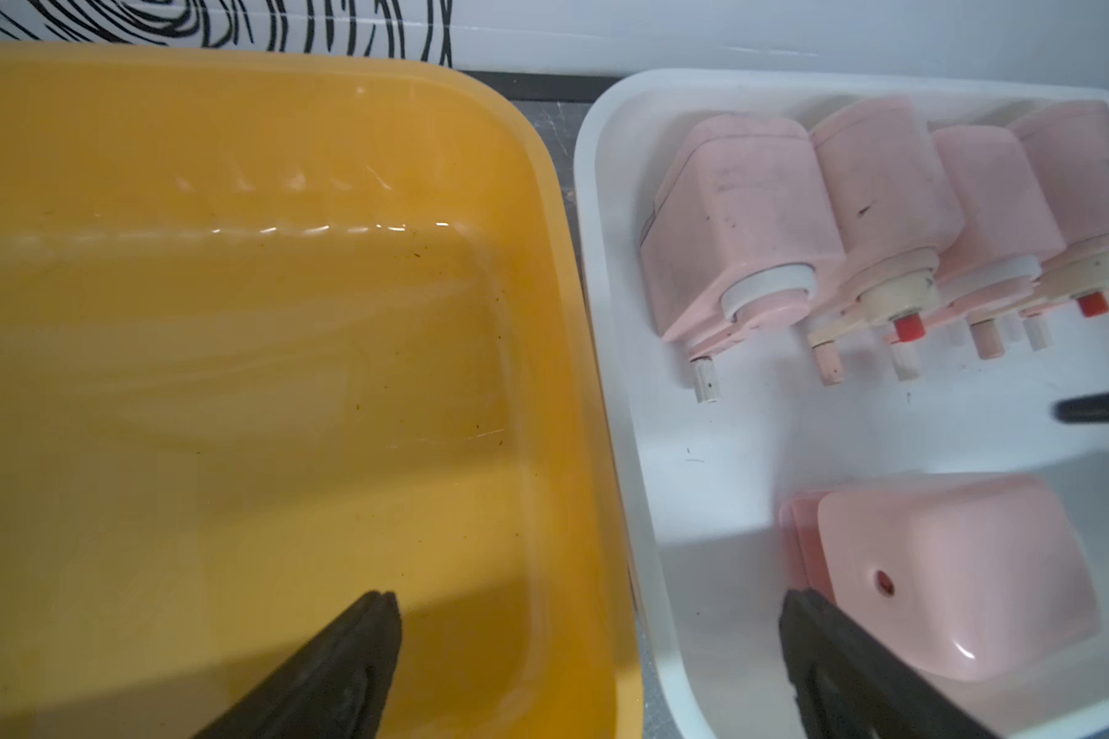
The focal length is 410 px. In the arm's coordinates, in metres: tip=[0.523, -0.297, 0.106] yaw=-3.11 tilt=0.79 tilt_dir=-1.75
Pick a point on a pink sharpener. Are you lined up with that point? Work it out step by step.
Pink sharpener: at (946, 558)
Spot straight below the gripper: (548, 565)
Error right in the image ≈ 0.118 m
Error up in the image ≈ 0.005 m
Image right, in the arm's axes = (cos(yaw), sin(yaw)) = (cos(-3.11), sin(-3.11)) = (-1.000, -0.032)
Image up, in the arm's axes = (-sin(yaw), cos(yaw)) = (0.032, -1.000)
Move = error right · image right + error up · image up = 0.118 · (-1.000, -0.032) + 0.005 · (0.032, -1.000) = (-0.118, -0.009) m
New position = tip + move = (0.523, -0.297) + (-0.118, -0.009) = (0.405, -0.306) m
Distance to move = √((-0.118)² + (-0.009)²) = 0.118 m
Lined up (within 0.02 m)? 0.118 ≥ 0.02, so no
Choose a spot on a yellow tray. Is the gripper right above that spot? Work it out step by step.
Yellow tray: at (301, 409)
Spot straight below the gripper: (548, 565)
Error right in the image ≈ -0.106 m
Error up in the image ≈ 0.059 m
Image right, in the arm's axes = (cos(yaw), sin(yaw)) = (cos(-3.11), sin(-3.11)) = (-1.000, -0.032)
Image up, in the arm's axes = (-sin(yaw), cos(yaw)) = (0.032, -1.000)
Move = error right · image right + error up · image up = -0.106 · (-1.000, -0.032) + 0.059 · (0.032, -1.000) = (0.108, -0.056) m
New position = tip + move = (0.523, -0.297) + (0.108, -0.056) = (0.631, -0.353) m
Distance to move = √(0.108² + (-0.056)²) = 0.122 m
Lined up (within 0.02 m)? 0.122 ≥ 0.02, so no
